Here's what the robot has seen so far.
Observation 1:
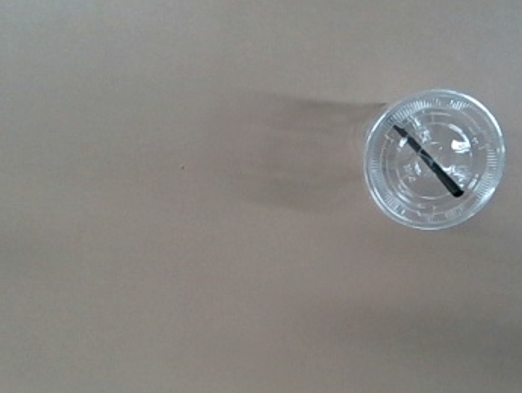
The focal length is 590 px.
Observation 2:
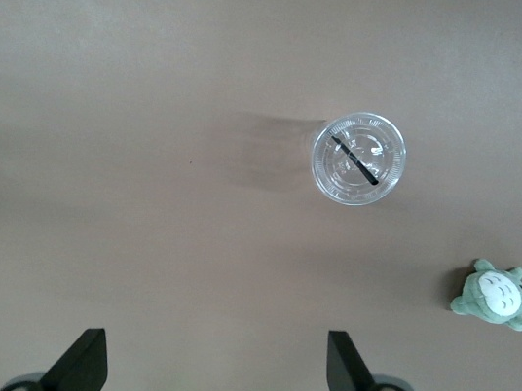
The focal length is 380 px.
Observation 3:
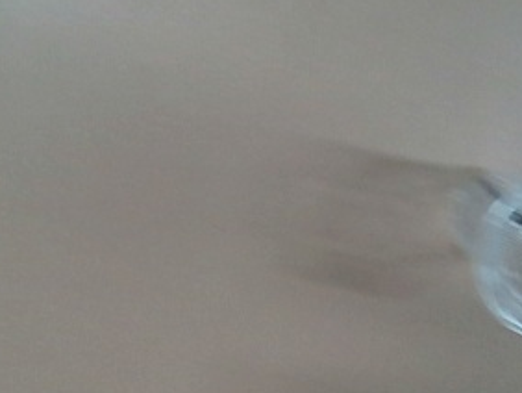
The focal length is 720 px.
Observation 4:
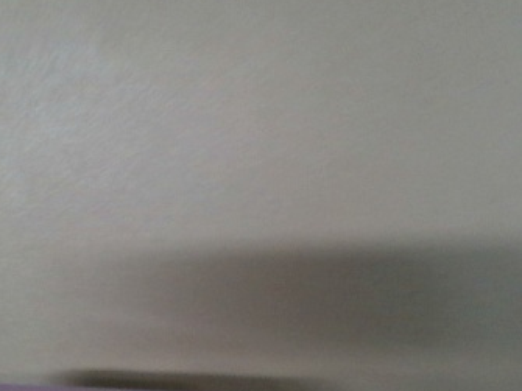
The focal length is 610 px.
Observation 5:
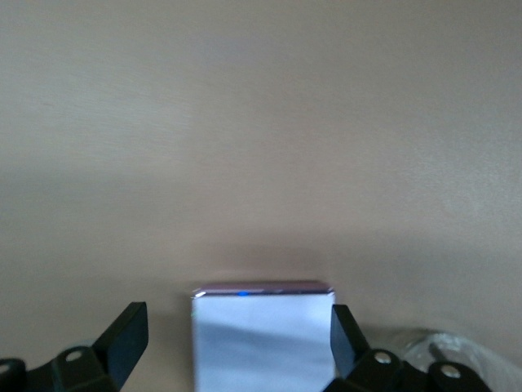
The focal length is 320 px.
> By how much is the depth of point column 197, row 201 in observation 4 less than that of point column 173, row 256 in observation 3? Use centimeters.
35.4
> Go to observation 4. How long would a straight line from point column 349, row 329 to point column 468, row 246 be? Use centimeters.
4.2
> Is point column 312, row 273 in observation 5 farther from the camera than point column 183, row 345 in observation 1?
no
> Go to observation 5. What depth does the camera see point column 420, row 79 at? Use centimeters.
17.5
